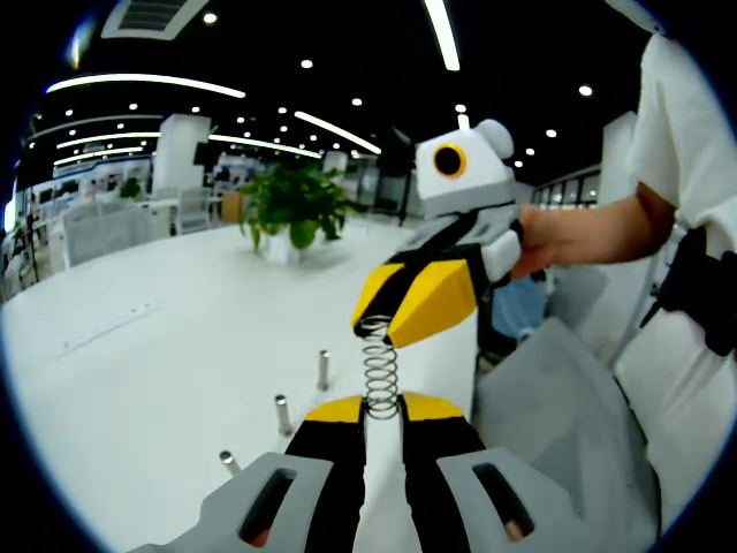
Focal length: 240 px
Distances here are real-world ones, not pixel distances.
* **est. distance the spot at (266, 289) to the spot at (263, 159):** 244.1 inches
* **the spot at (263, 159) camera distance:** 203.8 inches
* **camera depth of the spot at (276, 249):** 27.1 inches
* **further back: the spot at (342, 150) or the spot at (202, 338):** the spot at (342, 150)
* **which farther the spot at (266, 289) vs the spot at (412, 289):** the spot at (266, 289)
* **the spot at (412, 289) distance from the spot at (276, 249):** 26.3 inches
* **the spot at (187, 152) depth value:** 133.4 inches
